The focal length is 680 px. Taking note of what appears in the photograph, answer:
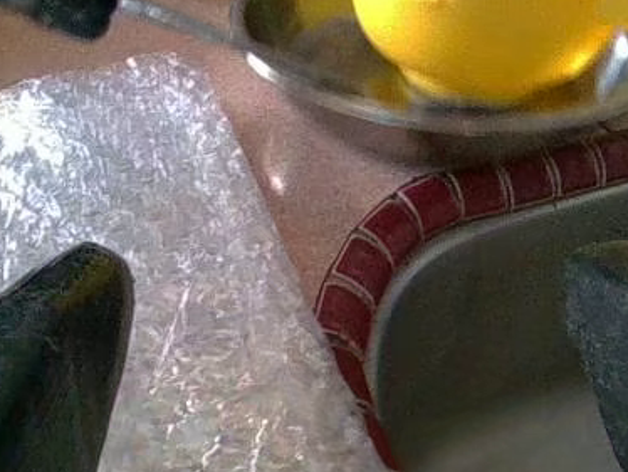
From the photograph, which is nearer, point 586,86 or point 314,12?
point 586,86

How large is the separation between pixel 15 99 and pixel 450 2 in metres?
0.150

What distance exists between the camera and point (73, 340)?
2.93 inches

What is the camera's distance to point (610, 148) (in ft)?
0.822

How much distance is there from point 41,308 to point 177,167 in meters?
0.134

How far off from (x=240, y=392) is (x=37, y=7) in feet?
0.364

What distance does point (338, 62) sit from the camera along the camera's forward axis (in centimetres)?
28.1

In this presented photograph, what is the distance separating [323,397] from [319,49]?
183mm

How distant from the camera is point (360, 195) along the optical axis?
227mm

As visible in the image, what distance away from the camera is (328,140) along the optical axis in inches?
9.76

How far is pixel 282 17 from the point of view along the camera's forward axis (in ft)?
0.951

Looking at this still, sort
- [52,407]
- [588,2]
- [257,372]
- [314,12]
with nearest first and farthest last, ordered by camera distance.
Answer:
[52,407] → [257,372] → [588,2] → [314,12]

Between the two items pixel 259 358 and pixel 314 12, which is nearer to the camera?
pixel 259 358

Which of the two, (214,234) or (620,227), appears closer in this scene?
(214,234)

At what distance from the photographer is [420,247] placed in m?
0.225

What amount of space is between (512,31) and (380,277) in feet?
0.286

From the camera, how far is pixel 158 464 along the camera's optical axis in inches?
5.05

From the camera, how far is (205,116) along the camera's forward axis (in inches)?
9.04

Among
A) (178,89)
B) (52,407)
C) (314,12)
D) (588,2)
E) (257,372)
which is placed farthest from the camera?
(314,12)

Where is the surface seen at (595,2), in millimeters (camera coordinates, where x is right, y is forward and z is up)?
(87, 209, 73)

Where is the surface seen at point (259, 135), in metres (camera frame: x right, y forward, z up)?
(-0.020, 0.247, 0.037)

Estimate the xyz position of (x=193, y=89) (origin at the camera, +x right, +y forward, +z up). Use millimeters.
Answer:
(-43, 244, 53)

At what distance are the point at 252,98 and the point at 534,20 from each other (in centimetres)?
10.9
